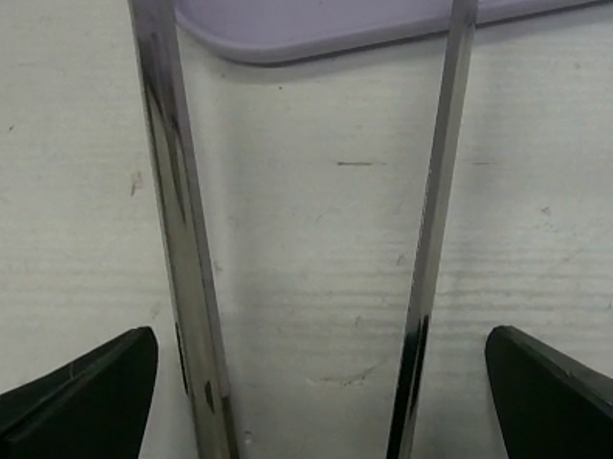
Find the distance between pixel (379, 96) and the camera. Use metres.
0.173 metres

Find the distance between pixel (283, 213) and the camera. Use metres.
0.168 metres

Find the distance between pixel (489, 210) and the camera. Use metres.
0.159 metres

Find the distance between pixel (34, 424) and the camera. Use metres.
0.089 metres

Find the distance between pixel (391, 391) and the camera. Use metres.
0.151 metres

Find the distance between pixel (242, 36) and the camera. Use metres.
0.183 metres

